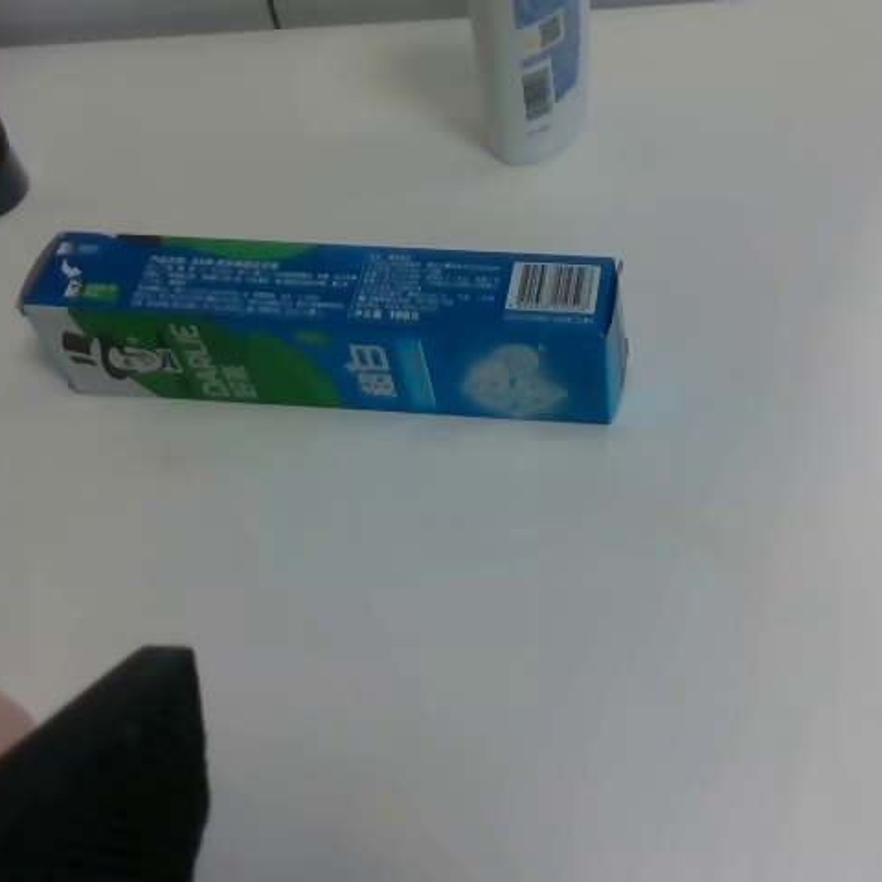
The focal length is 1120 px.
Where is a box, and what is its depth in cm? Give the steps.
Pixel: (214, 320)
Opposite edges: (319, 404), (327, 244)
Size in pixels = sqrt((327 - 319)^2 + (404 - 244)^2) = 160 px
Real size ≈ 6.9 cm
Distance from the camera = focal length * real size / size in pixels = 1120 * 6.9 / 160 = 48.3 cm
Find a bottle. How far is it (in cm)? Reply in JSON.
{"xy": [528, 41], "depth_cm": 53.2}
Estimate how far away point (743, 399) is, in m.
0.48
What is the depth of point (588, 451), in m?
0.47
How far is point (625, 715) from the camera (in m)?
0.40
